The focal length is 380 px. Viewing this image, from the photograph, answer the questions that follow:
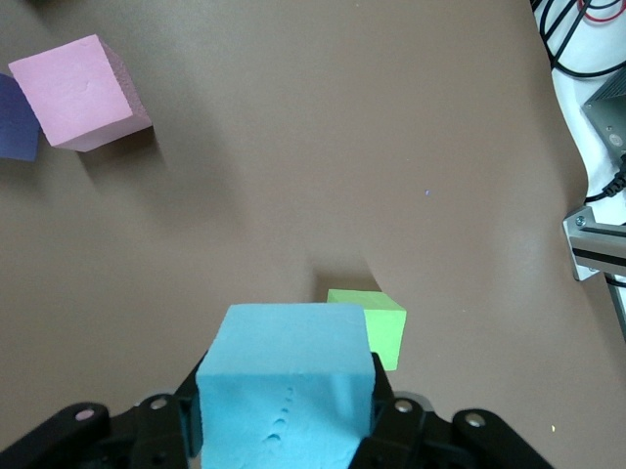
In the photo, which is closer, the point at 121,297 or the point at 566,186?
the point at 121,297

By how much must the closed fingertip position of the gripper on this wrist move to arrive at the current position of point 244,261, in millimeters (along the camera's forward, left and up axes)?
(206, 60, 40)

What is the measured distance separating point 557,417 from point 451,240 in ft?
0.929

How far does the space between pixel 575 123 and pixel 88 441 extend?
524 mm

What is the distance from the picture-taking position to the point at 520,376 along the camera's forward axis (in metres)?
0.456

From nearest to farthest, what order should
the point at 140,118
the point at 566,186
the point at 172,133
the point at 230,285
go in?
1. the point at 140,118
2. the point at 172,133
3. the point at 230,285
4. the point at 566,186

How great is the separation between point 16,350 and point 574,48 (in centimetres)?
64.5

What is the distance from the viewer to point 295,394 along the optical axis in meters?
0.121

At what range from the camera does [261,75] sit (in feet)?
1.143

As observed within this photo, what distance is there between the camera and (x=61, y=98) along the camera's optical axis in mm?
269

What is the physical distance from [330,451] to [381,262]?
0.283 meters

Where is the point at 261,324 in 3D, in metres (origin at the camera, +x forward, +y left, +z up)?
(0.151, 0.022, -0.034)

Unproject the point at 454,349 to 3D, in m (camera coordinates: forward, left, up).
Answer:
(0.432, -0.158, -0.127)

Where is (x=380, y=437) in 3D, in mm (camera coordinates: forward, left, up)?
(94, -16, -49)

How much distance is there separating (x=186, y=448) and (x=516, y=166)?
1.410ft

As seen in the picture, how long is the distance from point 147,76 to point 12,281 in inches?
8.57

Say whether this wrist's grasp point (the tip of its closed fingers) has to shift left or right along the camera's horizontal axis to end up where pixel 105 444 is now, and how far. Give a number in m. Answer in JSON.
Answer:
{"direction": "left", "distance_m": 0.048}

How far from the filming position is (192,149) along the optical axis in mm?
346

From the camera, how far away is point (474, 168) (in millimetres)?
404

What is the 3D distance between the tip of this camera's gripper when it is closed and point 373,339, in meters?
0.192

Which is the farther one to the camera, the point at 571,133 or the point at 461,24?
the point at 571,133

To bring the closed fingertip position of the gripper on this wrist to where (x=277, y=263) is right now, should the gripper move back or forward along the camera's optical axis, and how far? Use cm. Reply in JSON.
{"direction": "forward", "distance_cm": 21.3}

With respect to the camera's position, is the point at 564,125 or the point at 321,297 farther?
the point at 564,125

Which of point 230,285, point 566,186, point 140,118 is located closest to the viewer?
point 140,118

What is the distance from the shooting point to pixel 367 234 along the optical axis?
1.283ft

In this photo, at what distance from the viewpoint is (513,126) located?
0.405 m

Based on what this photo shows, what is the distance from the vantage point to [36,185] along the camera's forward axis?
1.069ft
